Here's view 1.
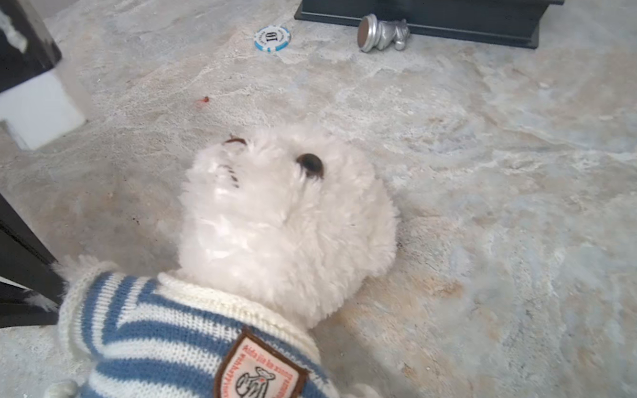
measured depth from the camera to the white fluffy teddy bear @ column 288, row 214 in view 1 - 166 millimetres
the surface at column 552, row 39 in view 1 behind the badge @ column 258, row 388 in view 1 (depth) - 270 millimetres
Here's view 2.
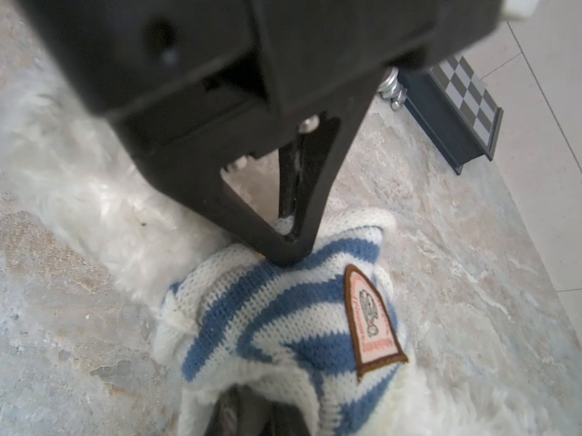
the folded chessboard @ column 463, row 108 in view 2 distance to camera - 393 millimetres
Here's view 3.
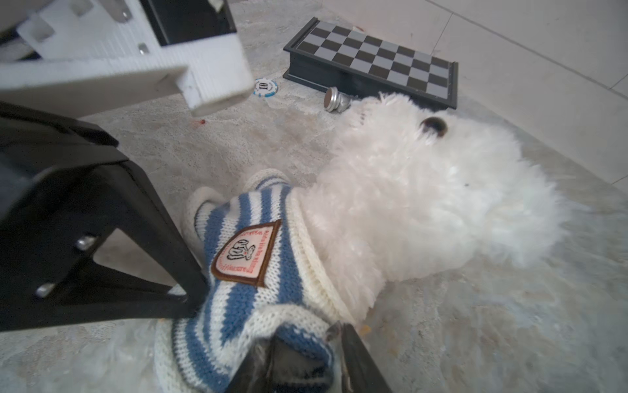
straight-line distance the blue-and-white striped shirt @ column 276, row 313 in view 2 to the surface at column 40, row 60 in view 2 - 200 millimetres
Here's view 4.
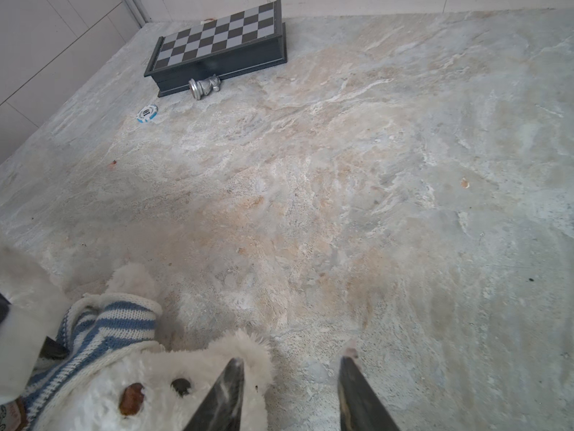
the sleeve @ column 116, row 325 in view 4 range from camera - 194 millimetres
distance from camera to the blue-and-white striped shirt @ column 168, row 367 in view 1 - 113 millimetres
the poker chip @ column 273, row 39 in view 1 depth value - 381 millimetres
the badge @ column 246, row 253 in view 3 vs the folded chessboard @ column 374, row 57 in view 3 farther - the folded chessboard
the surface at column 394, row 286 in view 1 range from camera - 229 millimetres
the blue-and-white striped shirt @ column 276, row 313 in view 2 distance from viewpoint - 92 millimetres
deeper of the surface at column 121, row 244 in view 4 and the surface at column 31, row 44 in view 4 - the surface at column 31, row 44 in view 4
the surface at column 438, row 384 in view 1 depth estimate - 194 millimetres
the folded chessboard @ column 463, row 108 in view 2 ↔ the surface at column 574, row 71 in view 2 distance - 188 millimetres
